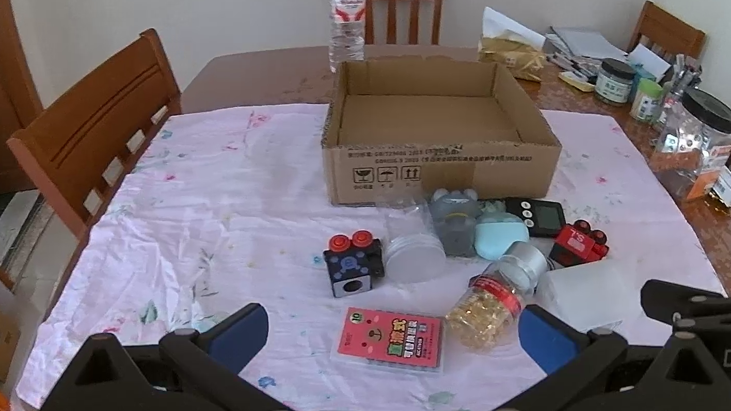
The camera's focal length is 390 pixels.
Input: In this frame rotated by 180 degrees, is the red card pack at 382,336 to the right or left of the red label at 494,287?
Output: right
Input: Would a rightward swipe starting at the red card pack at 382,336, as seen by the camera, head toward the red label at 494,287?
Output: yes
